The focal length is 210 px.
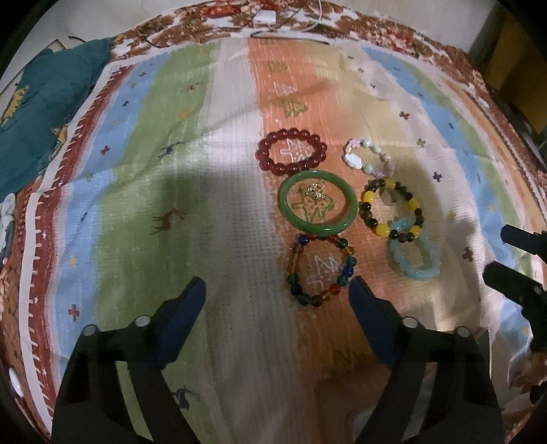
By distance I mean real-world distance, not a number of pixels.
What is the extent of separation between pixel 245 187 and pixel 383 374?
0.22 metres

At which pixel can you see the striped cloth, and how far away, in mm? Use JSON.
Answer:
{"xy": [212, 191], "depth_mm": 195}

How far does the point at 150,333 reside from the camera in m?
0.06

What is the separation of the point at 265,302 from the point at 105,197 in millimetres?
211

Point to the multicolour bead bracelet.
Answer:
(319, 269)

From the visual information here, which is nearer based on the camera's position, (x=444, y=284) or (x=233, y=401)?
(x=233, y=401)

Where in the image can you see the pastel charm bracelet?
(367, 157)

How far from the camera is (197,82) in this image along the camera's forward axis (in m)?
0.27

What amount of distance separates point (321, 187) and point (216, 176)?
0.11 metres

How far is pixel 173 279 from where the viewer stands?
15.8 centimetres

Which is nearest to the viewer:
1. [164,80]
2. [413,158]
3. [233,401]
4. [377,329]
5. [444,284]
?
[377,329]

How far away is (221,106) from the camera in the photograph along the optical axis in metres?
0.24

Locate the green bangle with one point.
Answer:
[315, 203]

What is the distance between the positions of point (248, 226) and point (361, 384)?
173 mm

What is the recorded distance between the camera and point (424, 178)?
0.22m

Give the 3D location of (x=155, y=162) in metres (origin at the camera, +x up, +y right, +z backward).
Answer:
(0.070, -0.135, -0.197)

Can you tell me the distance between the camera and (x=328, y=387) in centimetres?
13.0

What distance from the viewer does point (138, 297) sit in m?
0.15

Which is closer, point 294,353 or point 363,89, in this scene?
point 294,353

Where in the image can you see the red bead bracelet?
[291,155]

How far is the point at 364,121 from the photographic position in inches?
9.77

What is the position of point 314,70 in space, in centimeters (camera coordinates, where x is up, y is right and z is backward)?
(28.0, 6.6, -30.0)
